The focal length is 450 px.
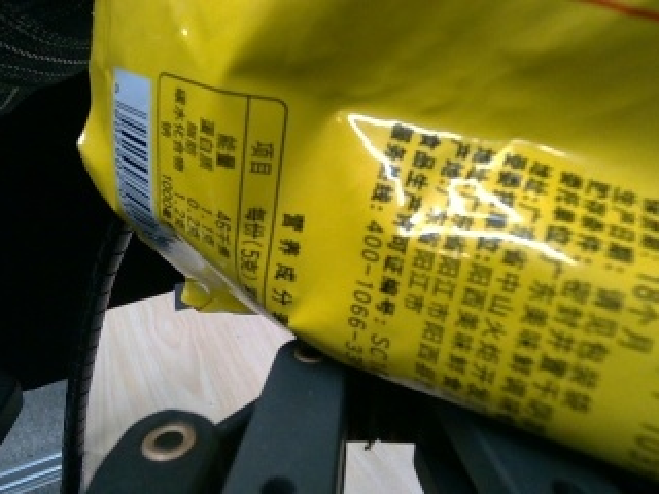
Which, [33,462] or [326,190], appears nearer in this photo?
[326,190]

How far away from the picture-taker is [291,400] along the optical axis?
64 mm

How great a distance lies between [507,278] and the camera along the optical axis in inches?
2.15

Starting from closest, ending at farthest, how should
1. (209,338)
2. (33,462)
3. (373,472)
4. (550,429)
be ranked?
(550,429) < (373,472) < (209,338) < (33,462)

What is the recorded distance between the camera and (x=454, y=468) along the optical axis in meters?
0.070

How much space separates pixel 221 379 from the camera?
30.0cm

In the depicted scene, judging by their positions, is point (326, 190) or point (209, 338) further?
point (209, 338)

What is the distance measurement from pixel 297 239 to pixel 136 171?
32 mm

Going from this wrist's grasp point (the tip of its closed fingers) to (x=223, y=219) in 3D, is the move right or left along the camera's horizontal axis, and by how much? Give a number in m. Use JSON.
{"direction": "left", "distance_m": 0.022}

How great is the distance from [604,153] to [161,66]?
6.3 centimetres

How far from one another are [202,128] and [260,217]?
16mm

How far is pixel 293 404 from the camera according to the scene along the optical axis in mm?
63

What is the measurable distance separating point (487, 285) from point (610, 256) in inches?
0.56

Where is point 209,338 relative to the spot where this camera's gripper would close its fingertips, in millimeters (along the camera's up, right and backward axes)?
(-65, -99, -231)

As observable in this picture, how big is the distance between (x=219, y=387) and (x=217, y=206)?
252 millimetres

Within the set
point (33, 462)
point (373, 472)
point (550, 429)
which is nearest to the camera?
point (550, 429)

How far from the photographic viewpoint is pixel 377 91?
0.061 meters

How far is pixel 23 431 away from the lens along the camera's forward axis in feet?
3.670

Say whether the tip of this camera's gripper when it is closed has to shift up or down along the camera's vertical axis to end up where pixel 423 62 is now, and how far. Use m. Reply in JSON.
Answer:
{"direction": "up", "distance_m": 0.030}

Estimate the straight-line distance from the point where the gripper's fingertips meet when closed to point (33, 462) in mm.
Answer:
1270

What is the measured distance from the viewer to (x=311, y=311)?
6.6 cm

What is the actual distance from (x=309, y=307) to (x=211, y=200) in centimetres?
2.3

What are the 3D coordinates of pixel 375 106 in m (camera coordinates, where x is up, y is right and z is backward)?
(0.019, 0.006, -0.061)

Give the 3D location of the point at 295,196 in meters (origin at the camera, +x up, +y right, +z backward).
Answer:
(0.007, -0.005, -0.065)

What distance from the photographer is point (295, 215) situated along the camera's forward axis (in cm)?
6.5

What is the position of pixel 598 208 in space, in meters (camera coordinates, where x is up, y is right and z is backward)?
(0.005, 0.032, -0.055)
